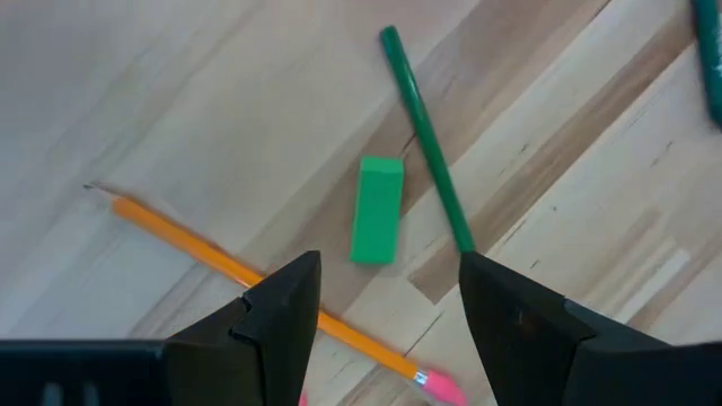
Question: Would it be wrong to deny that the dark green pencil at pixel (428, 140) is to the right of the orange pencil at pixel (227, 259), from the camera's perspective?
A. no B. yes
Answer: B. yes

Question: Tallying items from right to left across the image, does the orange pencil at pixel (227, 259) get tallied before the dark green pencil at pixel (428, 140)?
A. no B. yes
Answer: A. no

